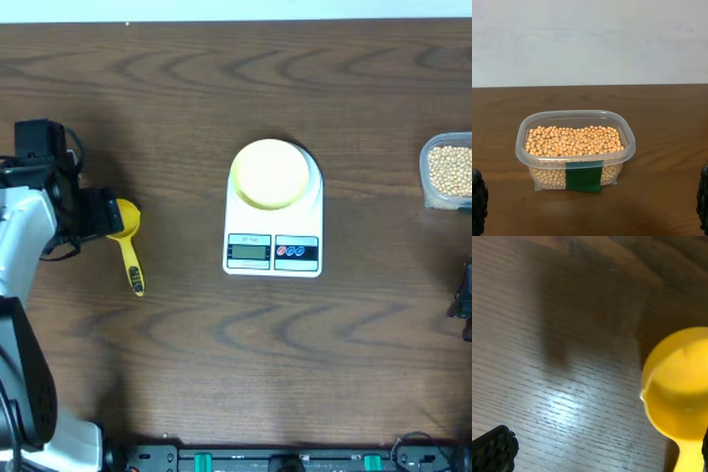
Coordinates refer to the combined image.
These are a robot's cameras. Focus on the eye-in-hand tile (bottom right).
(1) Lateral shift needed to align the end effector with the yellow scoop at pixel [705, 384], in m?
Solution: To line the gripper up with the yellow scoop at pixel [705, 384], it needs to move 0.062 m right.
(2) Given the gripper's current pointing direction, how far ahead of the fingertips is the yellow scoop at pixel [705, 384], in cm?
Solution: Along the gripper's pointing direction, the yellow scoop at pixel [705, 384] lies ahead of the fingertips by 5.2 cm.
